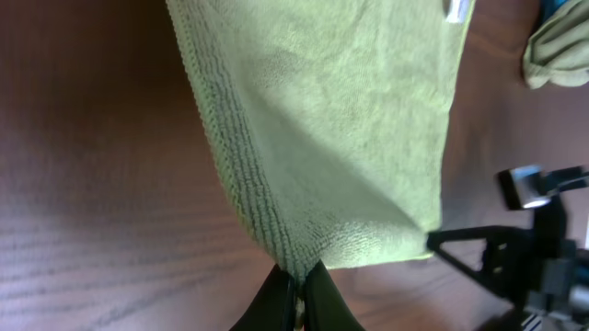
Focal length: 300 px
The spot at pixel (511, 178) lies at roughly 28.5 centimetres from the camera.
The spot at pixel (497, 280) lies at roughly 26.2 centimetres from the camera.
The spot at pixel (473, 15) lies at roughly 34.8 centimetres from the camera.
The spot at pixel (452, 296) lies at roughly 38.0 centimetres from the camera.
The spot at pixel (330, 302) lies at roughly 6.4 centimetres from the camera.
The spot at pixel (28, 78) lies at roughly 12.9 centimetres from the camera.
